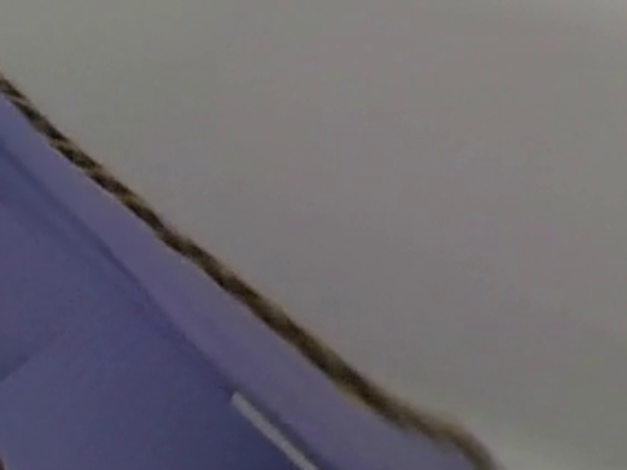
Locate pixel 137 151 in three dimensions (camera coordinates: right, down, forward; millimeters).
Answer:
(-64, -32, 332)

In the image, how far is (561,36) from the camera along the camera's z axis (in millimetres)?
299

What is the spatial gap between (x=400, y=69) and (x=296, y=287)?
0.298 ft

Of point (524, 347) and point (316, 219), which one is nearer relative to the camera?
point (524, 347)

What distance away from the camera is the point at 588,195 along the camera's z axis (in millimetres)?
270

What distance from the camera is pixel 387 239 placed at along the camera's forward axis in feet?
0.933

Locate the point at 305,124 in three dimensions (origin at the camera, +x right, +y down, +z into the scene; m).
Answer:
(-0.002, -0.040, 0.315)

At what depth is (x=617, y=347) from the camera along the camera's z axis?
0.246 metres

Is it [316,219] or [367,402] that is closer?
[367,402]

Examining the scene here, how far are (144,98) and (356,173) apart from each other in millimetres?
96

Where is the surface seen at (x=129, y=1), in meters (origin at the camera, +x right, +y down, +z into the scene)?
(-0.077, -0.099, 0.371)

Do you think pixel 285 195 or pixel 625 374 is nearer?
pixel 625 374

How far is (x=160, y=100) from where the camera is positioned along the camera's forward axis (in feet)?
1.118

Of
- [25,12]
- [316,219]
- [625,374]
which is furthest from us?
[25,12]

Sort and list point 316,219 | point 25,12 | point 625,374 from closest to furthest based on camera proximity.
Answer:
1. point 625,374
2. point 316,219
3. point 25,12

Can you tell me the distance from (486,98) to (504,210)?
0.149ft

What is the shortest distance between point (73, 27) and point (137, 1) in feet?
0.094

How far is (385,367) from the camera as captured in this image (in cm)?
26.5

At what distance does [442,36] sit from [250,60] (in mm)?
75

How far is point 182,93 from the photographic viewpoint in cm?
33.9

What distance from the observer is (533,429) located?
0.244 meters

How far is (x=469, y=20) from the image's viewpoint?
12.39 inches

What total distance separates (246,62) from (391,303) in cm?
11.9
